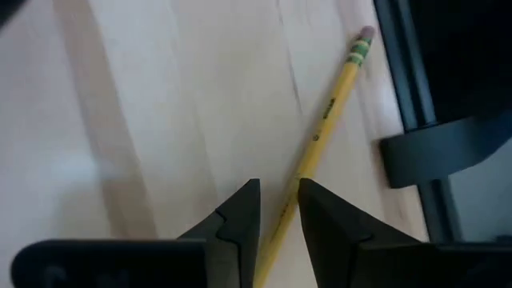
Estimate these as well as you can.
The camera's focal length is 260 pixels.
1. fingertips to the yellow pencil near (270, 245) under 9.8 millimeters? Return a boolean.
false
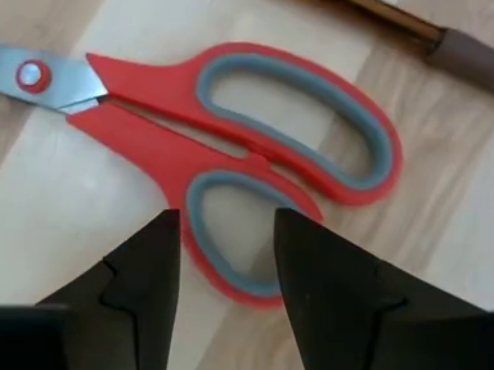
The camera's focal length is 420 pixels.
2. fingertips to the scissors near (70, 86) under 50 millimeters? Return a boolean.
false
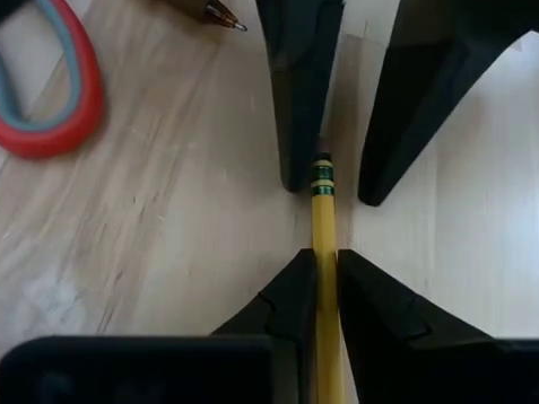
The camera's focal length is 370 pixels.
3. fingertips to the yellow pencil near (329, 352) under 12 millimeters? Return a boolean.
false
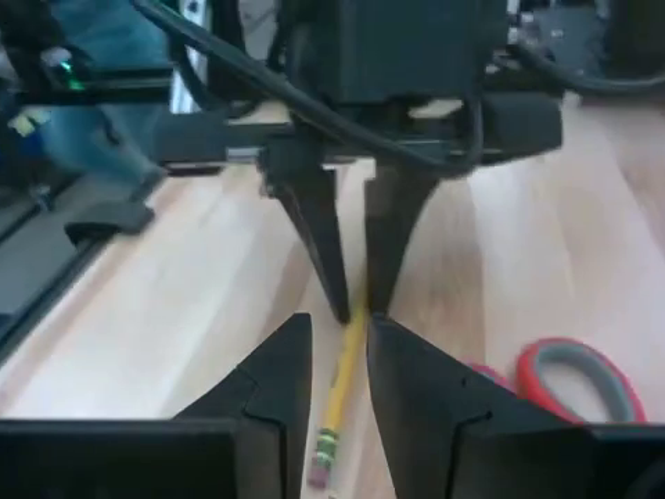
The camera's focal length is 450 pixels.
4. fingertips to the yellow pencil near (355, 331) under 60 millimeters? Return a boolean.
false
